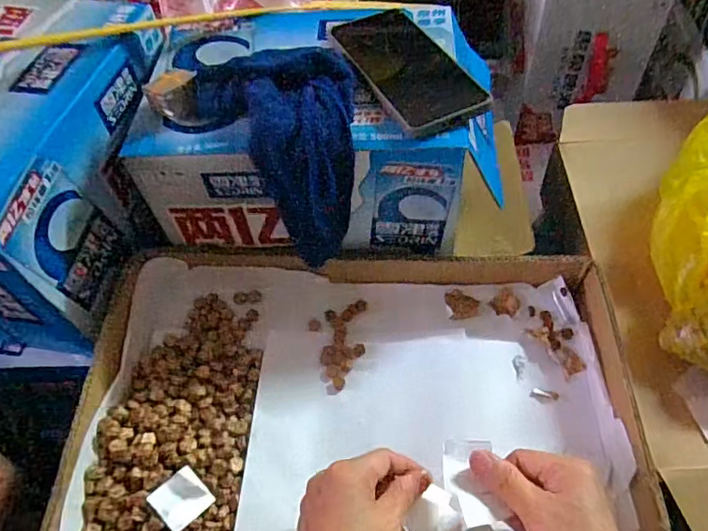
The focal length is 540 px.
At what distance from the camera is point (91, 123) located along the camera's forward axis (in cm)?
46.4

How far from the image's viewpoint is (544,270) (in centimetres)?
50.8

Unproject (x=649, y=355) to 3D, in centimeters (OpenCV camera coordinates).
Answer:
(25.0, 7.6, 44.1)

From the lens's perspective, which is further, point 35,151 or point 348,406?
point 348,406

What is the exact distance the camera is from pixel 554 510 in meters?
0.317

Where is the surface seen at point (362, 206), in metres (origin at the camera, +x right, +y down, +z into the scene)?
(0.008, -0.050, 0.470)

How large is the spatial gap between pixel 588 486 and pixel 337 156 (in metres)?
0.295

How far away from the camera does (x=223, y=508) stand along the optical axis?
419 mm

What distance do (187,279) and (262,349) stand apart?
4.70 inches

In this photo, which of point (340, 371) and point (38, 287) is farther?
point (340, 371)

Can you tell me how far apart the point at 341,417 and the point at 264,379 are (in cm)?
7.6

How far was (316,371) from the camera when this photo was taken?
495 mm

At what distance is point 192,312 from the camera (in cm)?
53.5

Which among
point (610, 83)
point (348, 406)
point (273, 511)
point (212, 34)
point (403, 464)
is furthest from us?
point (610, 83)

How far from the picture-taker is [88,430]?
0.428 meters

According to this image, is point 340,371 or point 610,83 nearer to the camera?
point 340,371

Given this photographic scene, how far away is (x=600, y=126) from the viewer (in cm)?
59.7

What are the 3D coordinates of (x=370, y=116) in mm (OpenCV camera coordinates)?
(14, -121, 444)

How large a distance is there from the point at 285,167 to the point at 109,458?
265 millimetres

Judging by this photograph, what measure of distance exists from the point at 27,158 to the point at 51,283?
9.8cm

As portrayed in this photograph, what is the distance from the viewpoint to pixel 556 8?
725 millimetres

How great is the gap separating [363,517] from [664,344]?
0.293 m

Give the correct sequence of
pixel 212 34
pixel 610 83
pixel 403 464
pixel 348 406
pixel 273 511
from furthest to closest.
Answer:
pixel 610 83
pixel 212 34
pixel 348 406
pixel 273 511
pixel 403 464
